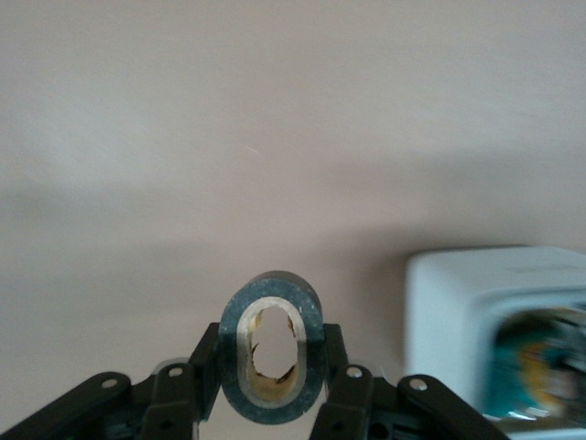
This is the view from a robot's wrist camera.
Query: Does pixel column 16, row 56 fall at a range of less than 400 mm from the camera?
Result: Yes.
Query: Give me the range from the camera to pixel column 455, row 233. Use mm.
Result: It's about 324 mm away.
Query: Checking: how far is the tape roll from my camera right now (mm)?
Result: Around 338 mm.
